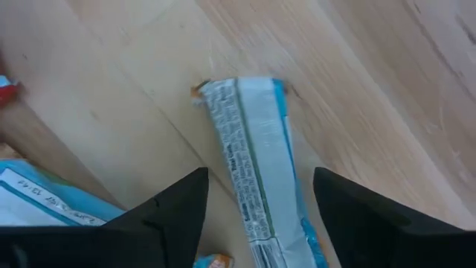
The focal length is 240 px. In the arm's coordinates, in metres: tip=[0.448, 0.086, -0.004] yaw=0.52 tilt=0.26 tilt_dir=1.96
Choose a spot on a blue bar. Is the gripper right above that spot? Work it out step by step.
Blue bar: pixel (257, 171)
Spot straight below the gripper: (262, 176)
Error right in the image ≈ -0.003 m
Error up in the image ≈ 0.004 m
Image right, in the arm's axes = (cos(yaw), sin(yaw)) = (cos(0.52), sin(0.52)) = (0.868, 0.497)
Image up, in the arm's axes = (-sin(yaw), cos(yaw)) = (-0.497, 0.868)
Move = error right × image right + error up × image up = -0.003 × (0.868, 0.497) + 0.004 × (-0.497, 0.868) = (-0.005, 0.002) m
New position = tip + move = (0.448, 0.086) + (-0.005, 0.002) = (0.443, 0.088) m
Distance to move = √((-0.005)² + 0.002²) = 0.005 m
Lined up (within 0.02 m)? 0.005 < 0.02, so yes
